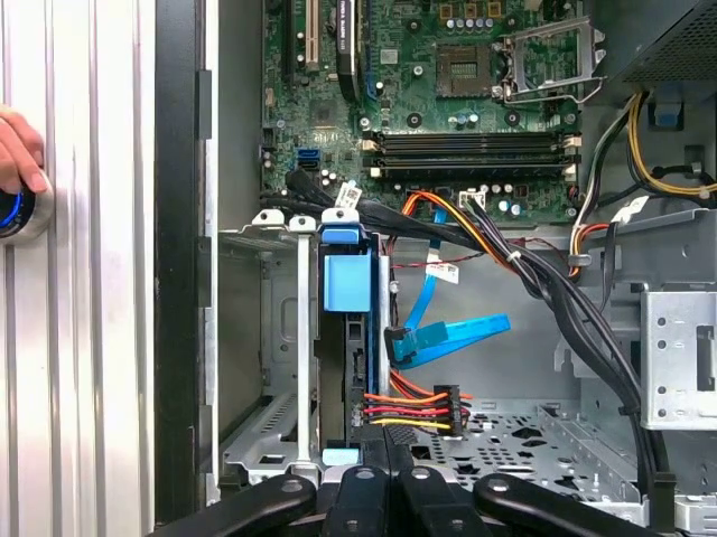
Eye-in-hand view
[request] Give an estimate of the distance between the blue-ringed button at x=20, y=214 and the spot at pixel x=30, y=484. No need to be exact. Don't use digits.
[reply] twenty-four centimetres
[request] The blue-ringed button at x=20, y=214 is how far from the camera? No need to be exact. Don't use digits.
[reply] thirty-six centimetres
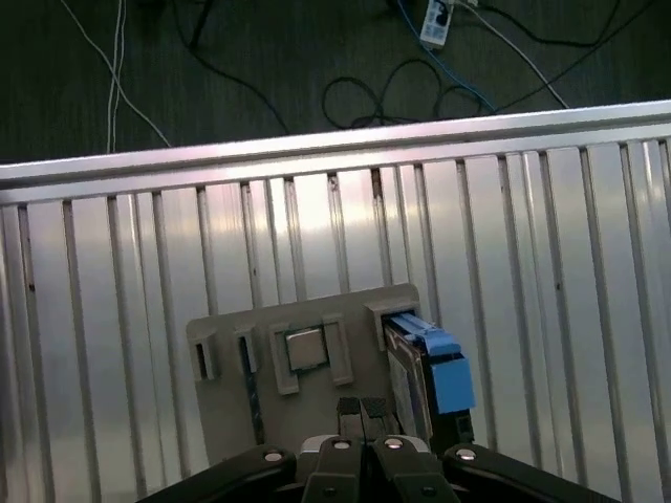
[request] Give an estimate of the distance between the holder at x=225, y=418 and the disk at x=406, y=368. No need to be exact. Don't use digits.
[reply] nineteen centimetres
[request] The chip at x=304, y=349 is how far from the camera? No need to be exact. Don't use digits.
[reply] thirty-six centimetres
